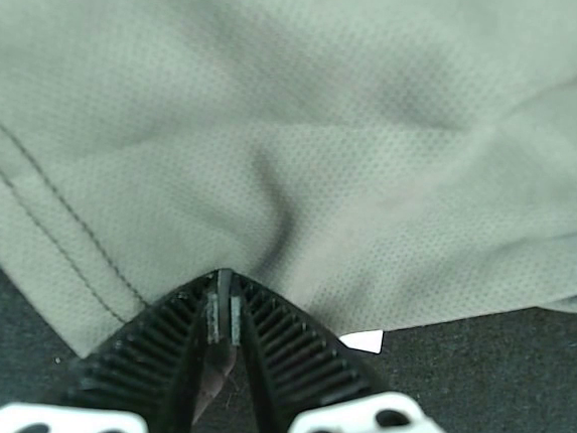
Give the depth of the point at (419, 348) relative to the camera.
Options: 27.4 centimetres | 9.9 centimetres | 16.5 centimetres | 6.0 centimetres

16.5 centimetres

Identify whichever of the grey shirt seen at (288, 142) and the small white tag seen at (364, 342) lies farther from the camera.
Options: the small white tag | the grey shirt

the small white tag

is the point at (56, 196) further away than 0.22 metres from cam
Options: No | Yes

No

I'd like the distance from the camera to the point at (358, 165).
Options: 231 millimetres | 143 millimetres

143 millimetres

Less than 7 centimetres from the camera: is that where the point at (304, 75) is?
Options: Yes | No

No

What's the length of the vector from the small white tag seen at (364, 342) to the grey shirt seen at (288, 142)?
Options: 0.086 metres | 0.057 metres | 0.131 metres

0.086 metres

